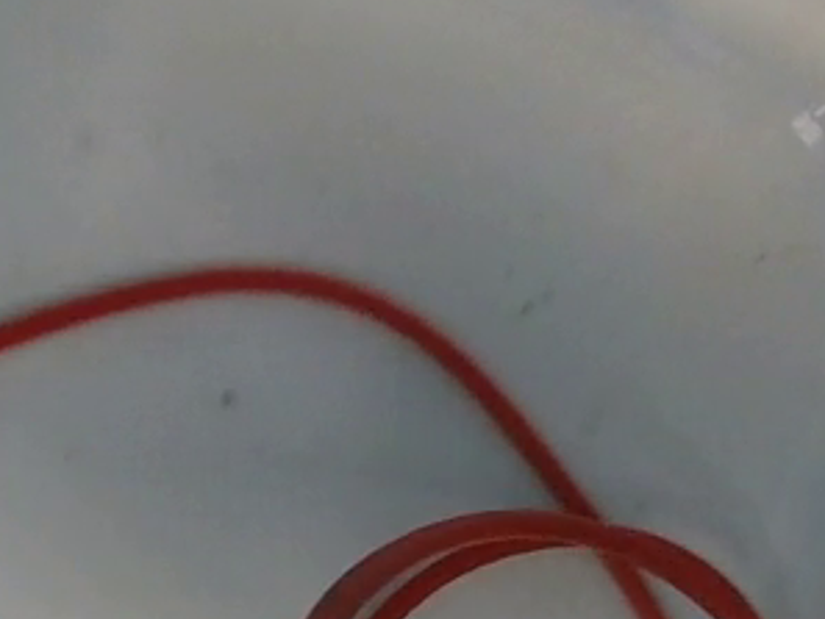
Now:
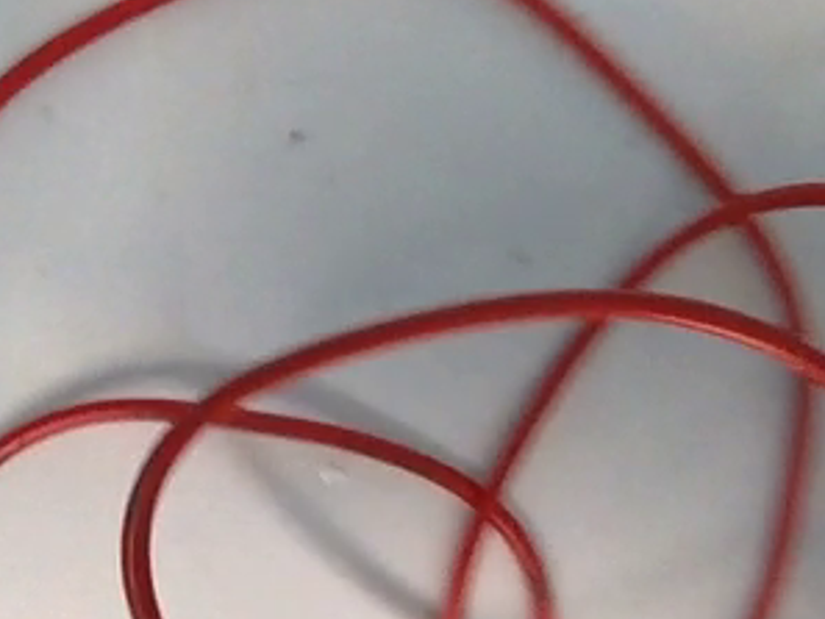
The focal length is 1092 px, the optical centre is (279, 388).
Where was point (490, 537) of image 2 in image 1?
out of view
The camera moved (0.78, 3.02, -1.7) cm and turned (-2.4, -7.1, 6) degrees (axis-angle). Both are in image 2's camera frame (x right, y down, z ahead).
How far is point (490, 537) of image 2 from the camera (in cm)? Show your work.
Match in image 1: out of view, so can't triangulate
Estimated depth ≈ 15.8 cm
